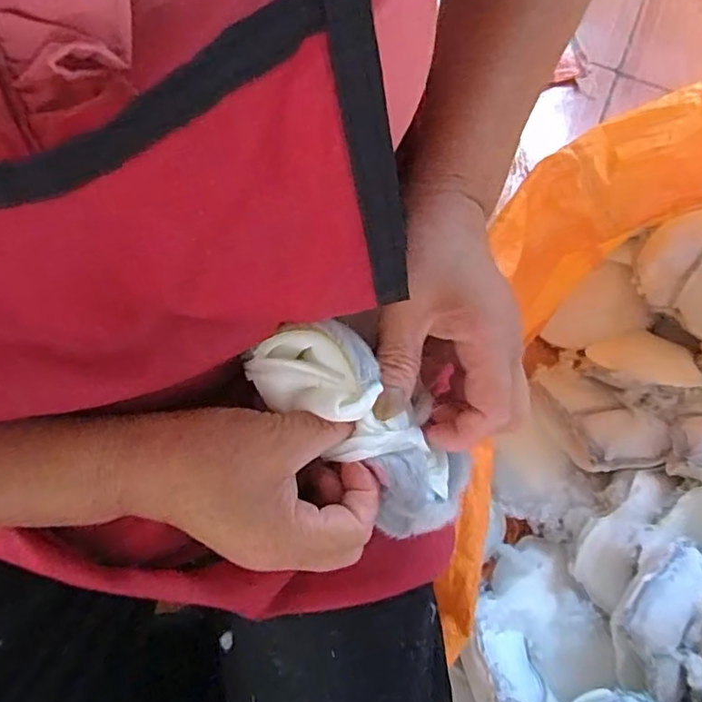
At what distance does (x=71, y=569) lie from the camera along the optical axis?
11.87 inches

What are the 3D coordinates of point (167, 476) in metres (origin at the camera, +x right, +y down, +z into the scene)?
(-0.080, 0.055, 0.254)

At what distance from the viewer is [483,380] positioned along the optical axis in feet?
0.937

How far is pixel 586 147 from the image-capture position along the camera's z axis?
54.3cm

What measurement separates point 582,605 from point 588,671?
65 millimetres

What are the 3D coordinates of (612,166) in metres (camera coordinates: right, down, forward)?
(0.240, -0.169, 0.547)

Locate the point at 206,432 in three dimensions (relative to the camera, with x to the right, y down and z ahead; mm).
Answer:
(-65, 37, 263)

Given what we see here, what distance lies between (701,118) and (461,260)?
0.377 meters

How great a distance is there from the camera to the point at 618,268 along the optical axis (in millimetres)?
764

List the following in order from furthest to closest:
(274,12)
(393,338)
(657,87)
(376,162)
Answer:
(657,87), (393,338), (376,162), (274,12)

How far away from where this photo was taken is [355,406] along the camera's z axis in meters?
0.286

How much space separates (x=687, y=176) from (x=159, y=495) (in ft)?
1.728

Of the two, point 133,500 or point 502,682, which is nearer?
point 133,500

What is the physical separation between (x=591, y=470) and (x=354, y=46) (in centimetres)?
64.4

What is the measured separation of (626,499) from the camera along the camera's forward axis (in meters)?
0.644

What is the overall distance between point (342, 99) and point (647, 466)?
0.649m

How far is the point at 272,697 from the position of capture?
0.331 meters

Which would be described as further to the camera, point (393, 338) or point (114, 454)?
point (393, 338)

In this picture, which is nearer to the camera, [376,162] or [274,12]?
[274,12]

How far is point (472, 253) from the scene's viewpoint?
29.3 cm

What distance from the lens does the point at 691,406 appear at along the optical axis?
2.218ft

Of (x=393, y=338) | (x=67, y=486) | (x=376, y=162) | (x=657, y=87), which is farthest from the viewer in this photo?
(x=657, y=87)

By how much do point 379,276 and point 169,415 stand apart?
12.0 centimetres
